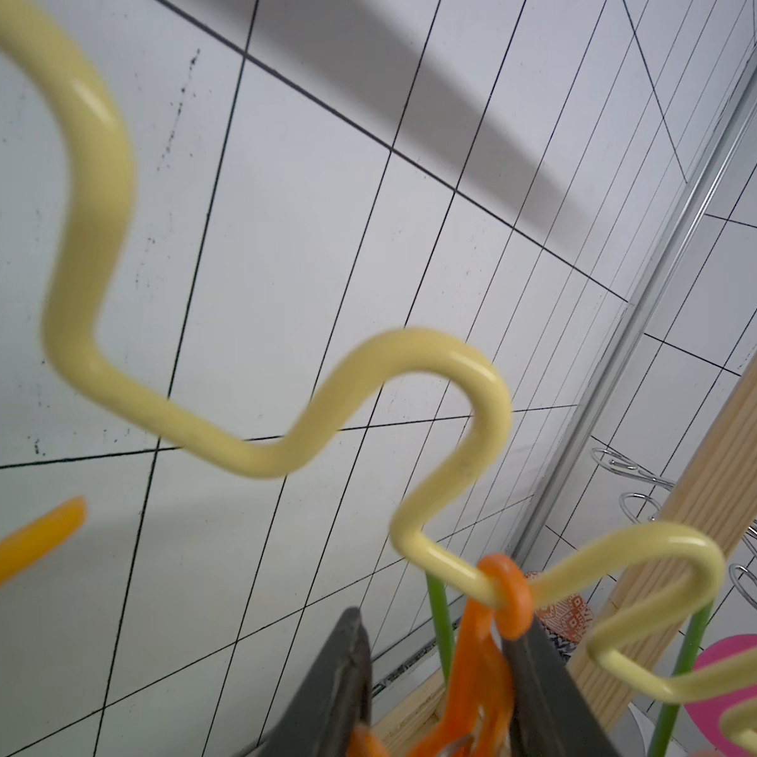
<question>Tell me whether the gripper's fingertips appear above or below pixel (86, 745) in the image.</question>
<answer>In the image, the gripper's fingertips are above pixel (86, 745).</answer>
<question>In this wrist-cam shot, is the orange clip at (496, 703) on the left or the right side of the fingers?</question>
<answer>I'd say right.</answer>
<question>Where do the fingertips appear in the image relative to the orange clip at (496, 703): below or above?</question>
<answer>The fingertips appear above the orange clip at (496, 703) in the image.</answer>
